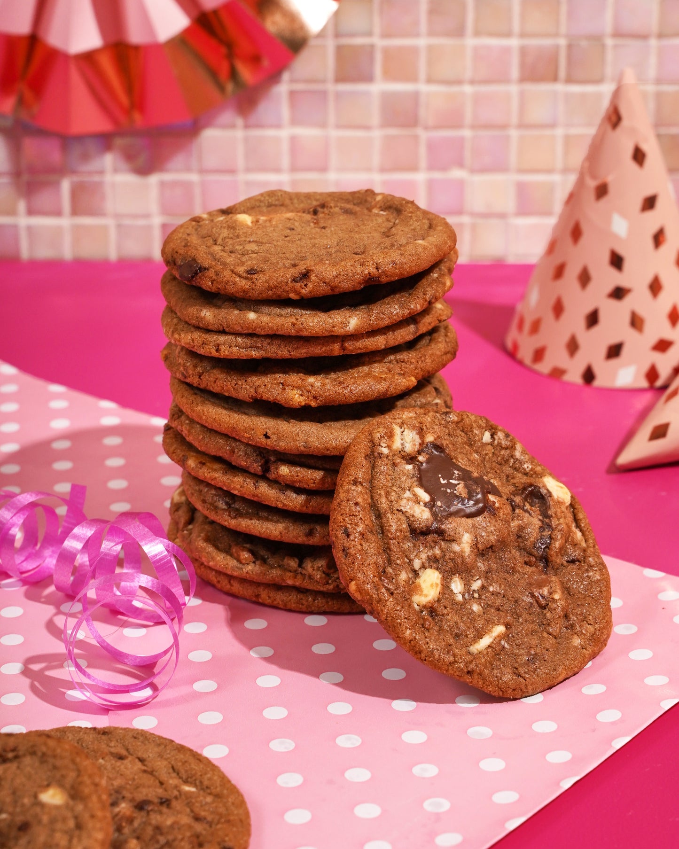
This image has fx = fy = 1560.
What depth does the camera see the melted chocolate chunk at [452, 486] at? approx. 426 millimetres
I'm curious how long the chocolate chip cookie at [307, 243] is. approx. 83 millimetres
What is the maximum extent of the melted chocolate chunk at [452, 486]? approx. 24 millimetres
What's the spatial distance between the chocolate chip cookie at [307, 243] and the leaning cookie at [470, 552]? approx. 100 millimetres
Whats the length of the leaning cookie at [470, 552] approx. 87 millimetres
